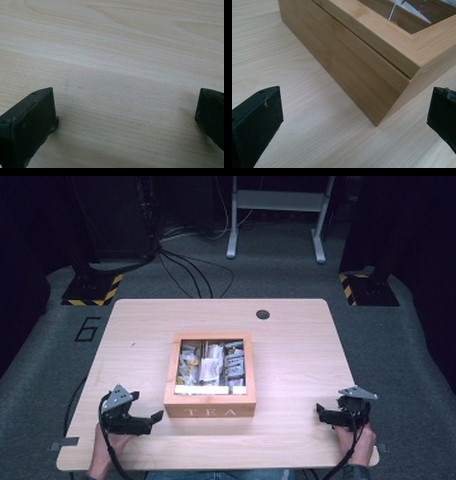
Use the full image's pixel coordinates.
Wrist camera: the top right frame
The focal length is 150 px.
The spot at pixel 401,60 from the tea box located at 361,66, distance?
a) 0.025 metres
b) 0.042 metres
b)
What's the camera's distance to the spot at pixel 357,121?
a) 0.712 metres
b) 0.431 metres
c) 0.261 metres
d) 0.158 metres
d)
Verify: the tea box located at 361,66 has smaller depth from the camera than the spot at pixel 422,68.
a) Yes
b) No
b)
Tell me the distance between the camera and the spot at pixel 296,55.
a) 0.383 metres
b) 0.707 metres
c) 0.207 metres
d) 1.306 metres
c)
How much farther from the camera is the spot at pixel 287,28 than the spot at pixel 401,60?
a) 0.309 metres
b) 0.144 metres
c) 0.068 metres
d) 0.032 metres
b)
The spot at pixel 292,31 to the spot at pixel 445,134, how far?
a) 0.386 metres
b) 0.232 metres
b)
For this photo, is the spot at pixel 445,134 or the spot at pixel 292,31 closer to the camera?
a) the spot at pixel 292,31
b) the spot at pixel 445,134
b)
